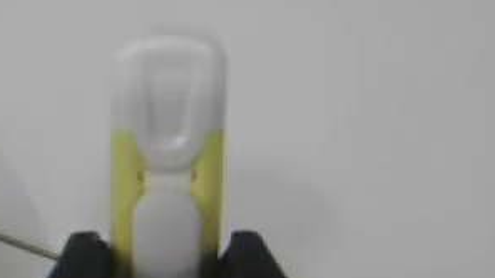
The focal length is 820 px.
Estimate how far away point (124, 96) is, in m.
0.10
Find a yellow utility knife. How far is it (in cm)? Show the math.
Pixel: (169, 91)
Endpoints: (118, 276), (212, 277)
Apparent span = sqrt((212 - 118)^2 + (277 - 276)^2) = 94 px
Actual span ≈ 1.2 cm
Depth = focal length * actual span / apparent span = 820 * 1.2 / 94 = 10.5 cm
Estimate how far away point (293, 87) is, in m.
0.39
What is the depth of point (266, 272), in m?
0.10
